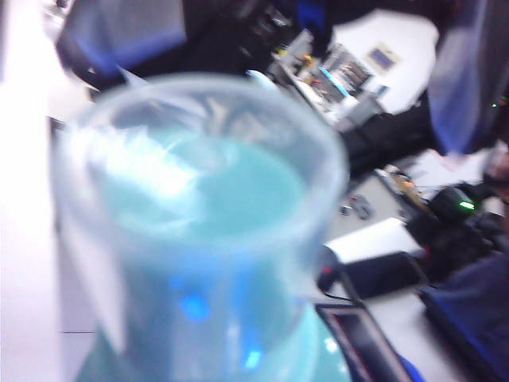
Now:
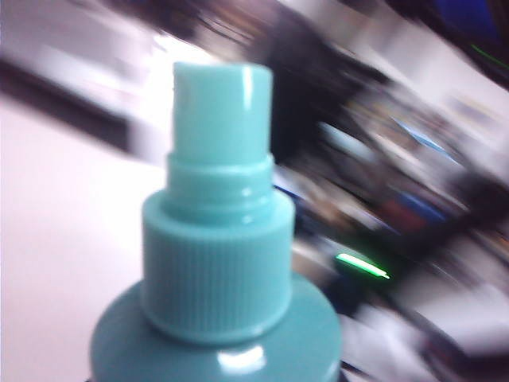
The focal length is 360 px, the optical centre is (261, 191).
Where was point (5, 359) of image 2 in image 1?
out of view
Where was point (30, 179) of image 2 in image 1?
out of view
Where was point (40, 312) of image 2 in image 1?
out of view
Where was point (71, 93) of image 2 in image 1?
out of view
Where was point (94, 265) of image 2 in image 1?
out of view
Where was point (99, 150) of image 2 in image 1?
out of view
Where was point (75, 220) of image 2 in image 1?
out of view
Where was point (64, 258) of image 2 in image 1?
out of view
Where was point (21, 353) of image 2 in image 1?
out of view
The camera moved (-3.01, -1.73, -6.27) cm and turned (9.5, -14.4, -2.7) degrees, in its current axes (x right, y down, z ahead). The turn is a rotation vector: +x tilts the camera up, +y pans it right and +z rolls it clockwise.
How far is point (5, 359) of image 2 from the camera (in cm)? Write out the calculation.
In image 1: out of view, so can't triangulate
Depth by eye ≈ 20.9 cm
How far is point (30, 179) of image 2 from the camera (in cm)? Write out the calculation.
In image 1: out of view, so can't triangulate
Depth by eye ≈ 31.8 cm
